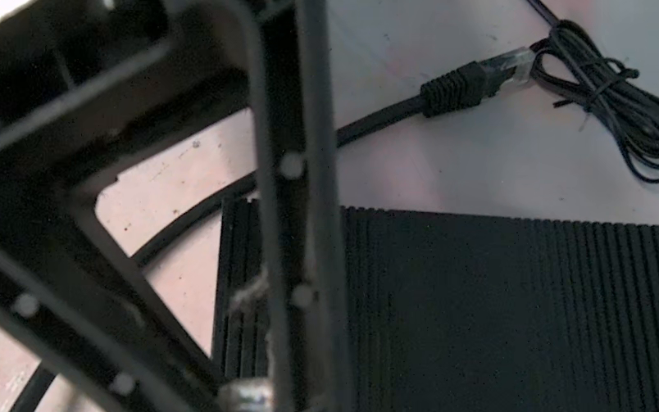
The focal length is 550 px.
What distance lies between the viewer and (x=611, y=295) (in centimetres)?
17.8

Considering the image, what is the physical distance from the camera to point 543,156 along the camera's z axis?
226mm

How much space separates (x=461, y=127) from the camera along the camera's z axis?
226 millimetres

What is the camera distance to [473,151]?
0.22m

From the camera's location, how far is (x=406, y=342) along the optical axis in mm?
162

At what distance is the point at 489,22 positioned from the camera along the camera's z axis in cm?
25.0

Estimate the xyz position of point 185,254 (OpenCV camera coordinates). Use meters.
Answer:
(-0.050, 0.016, 0.187)

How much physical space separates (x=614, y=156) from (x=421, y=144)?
0.243 ft

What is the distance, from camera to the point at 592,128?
235 mm

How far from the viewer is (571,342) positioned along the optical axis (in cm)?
16.9

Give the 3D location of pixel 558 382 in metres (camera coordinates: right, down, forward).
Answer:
(0.064, 0.048, 0.163)

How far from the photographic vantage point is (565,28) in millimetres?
245

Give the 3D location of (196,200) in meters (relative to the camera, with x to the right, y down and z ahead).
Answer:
(-0.049, -0.001, 0.196)
